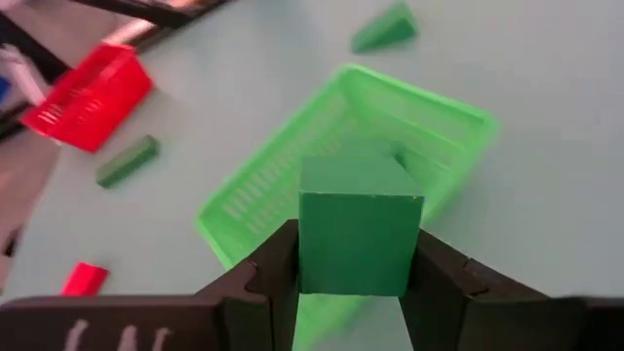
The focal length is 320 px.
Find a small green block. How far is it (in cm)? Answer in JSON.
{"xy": [133, 157], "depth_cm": 33.9}
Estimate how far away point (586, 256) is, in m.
0.161
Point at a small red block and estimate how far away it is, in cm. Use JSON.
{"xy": [88, 276], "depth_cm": 26.9}
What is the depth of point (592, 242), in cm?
16.3
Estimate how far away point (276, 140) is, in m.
0.207
